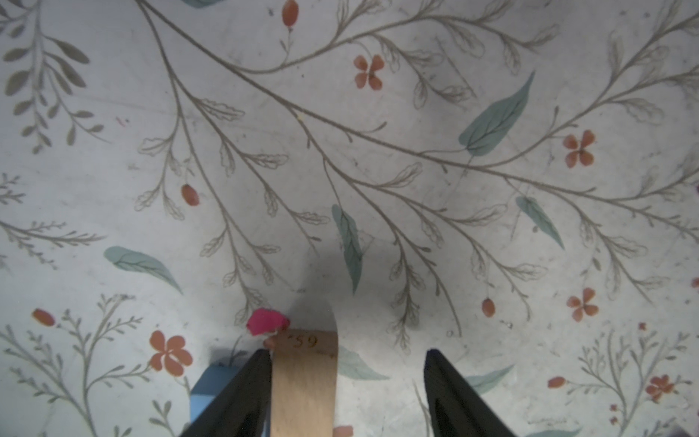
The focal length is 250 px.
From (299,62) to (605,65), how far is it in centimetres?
11.4

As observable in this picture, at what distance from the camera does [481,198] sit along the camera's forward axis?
0.330 ft

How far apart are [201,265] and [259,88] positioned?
68 millimetres

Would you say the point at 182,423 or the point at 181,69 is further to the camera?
the point at 182,423

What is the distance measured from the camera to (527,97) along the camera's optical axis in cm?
9.6

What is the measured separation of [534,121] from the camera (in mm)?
97

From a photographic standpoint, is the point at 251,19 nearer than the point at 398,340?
Yes

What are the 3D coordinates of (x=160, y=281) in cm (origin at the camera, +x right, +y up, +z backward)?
(-7.6, -2.4, -10.0)

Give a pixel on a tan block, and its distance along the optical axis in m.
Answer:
[304, 383], 0.092 m

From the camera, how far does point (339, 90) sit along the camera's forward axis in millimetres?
92

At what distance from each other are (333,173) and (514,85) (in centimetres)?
7.5

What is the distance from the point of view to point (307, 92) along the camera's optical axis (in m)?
0.092

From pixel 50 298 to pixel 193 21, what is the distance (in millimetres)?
116

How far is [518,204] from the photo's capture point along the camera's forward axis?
0.102m

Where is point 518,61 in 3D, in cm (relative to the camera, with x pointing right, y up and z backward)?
(6.2, 5.4, -9.3)

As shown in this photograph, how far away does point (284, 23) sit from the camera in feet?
0.289

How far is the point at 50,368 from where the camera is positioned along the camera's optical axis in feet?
0.340

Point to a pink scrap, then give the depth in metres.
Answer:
(266, 322), 0.104 metres

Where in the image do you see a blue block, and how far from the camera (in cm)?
(205,387), 9.5 cm
